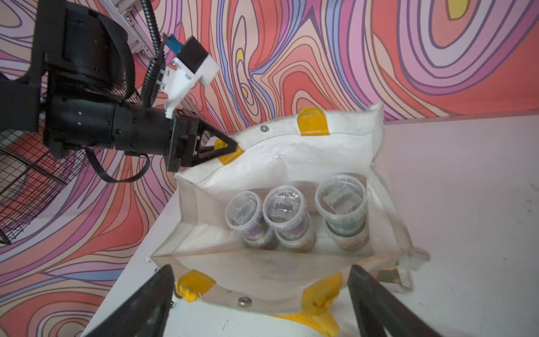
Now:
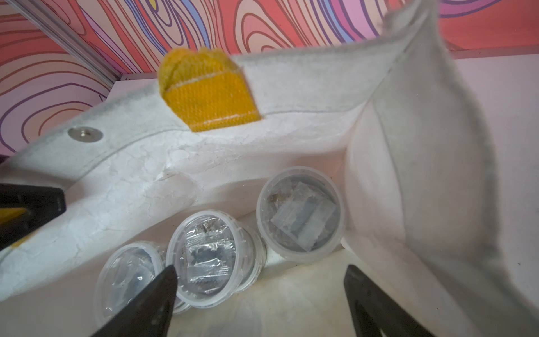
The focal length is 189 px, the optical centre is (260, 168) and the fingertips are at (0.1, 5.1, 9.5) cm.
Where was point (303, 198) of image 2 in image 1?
[343, 192]
